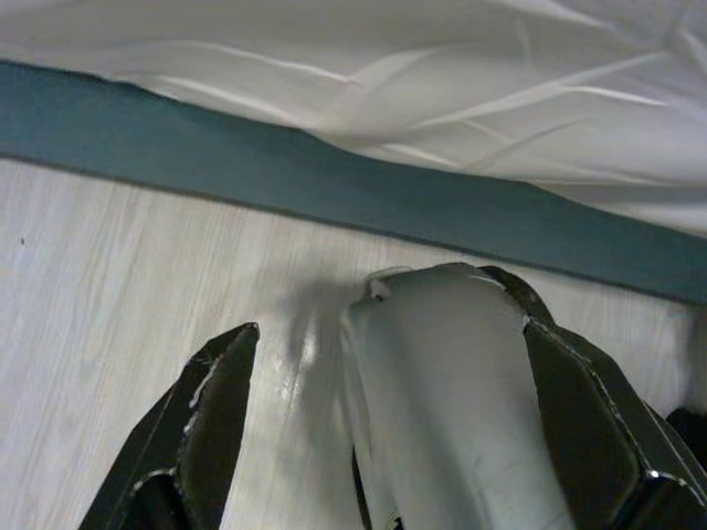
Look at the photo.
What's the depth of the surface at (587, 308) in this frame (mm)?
The depth is 521 mm.
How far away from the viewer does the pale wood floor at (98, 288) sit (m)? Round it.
The depth is 0.49 m.
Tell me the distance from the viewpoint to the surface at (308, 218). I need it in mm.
Close to 506 mm.
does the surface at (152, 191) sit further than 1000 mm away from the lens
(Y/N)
N
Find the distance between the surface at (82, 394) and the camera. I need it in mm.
It's about 473 mm away.
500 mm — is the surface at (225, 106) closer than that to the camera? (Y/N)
Y
